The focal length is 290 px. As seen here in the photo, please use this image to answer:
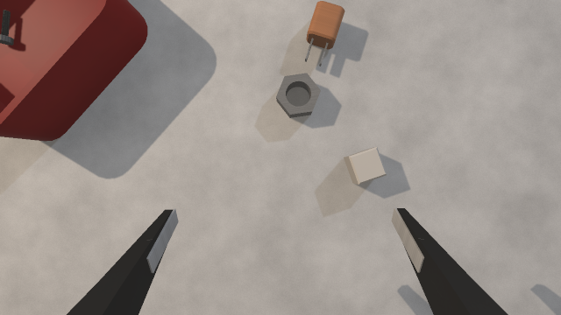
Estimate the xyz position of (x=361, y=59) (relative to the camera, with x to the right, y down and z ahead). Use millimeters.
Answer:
(71, -86, 251)

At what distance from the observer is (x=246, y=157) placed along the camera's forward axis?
0.251 meters

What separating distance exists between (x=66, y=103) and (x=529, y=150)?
388 millimetres

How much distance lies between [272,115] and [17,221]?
0.244m

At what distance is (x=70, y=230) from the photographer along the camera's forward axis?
9.97 inches

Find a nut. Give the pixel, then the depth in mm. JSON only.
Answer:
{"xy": [301, 83], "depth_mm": 241}

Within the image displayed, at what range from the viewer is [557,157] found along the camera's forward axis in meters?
0.244

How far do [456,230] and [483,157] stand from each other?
0.067m

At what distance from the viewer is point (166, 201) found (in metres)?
0.252

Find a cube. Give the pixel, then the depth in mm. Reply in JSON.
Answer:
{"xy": [365, 165], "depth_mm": 225}

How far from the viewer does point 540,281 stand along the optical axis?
0.793 ft

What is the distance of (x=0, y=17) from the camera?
0.845ft

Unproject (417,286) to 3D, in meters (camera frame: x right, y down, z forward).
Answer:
(0.117, 0.110, 0.244)

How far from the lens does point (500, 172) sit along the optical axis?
24.5 cm

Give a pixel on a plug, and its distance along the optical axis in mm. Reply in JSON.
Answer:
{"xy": [324, 26], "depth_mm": 230}

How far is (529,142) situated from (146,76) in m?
0.337

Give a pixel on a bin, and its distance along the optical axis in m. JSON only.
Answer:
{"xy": [67, 66], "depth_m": 0.209}

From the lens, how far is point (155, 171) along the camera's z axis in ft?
0.830

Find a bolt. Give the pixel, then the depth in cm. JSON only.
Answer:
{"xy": [5, 29], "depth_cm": 25.0}
